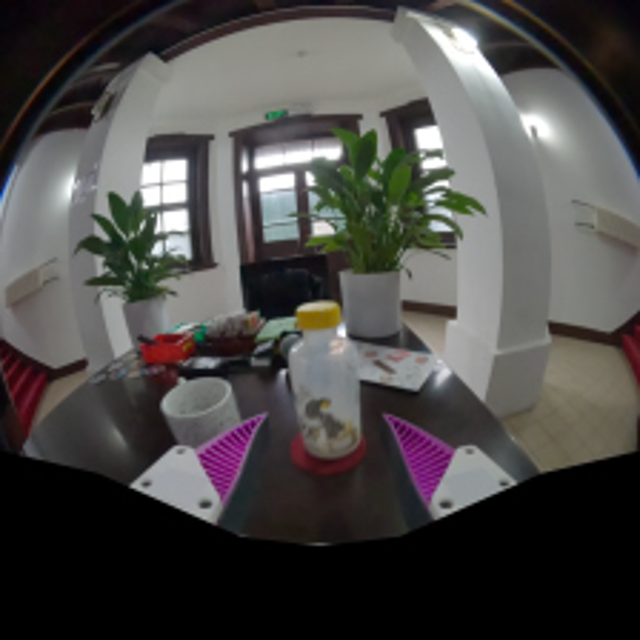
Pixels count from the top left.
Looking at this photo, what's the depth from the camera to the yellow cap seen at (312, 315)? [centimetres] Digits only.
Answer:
21.5
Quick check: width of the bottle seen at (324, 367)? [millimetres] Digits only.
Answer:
62
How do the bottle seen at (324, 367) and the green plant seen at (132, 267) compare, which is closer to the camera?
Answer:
bottle
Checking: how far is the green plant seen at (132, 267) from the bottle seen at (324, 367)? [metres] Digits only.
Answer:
0.675
